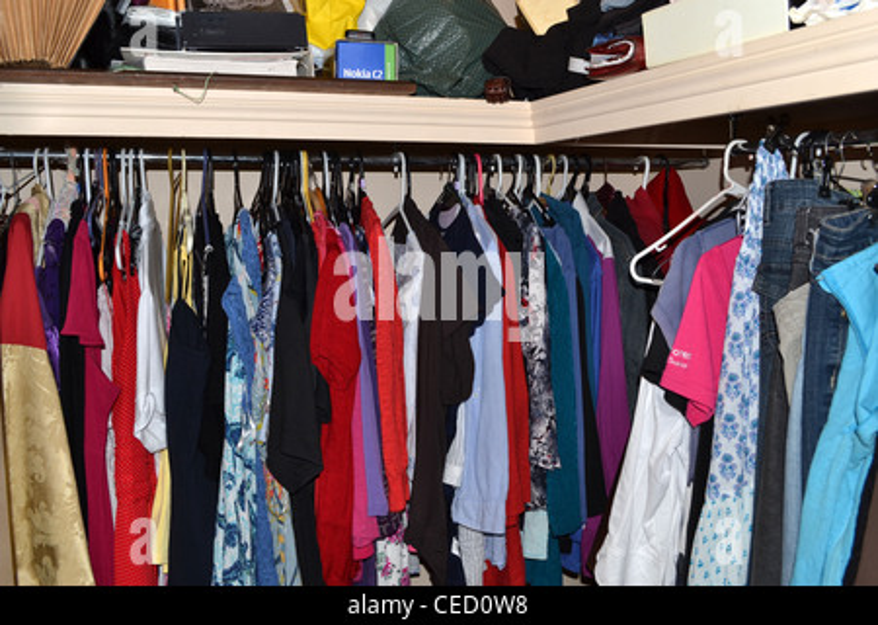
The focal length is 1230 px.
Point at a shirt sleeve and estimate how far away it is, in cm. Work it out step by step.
Location: (703, 333)
Opposite edges: (687, 418), (720, 245)
Apparent span = √((720 − 687)² + (418 − 245)²) = 176 px
Real span ≈ 30.5 cm
Distance = focal length × real span / apparent span = 1230 × 30.5 / 176 = 213.2 cm
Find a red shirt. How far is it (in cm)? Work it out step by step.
Location: (338, 428)
Opposite edges: (330, 229), (338, 584)
Apparent span = √((338 − 330)² + (584 − 229)²) = 355 px
Real span ≈ 69.6 cm
Distance = focal length × real span / apparent span = 1230 × 69.6 / 355 = 241.1 cm
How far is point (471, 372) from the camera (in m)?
2.446
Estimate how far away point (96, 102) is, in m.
2.243
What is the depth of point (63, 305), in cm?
233.6
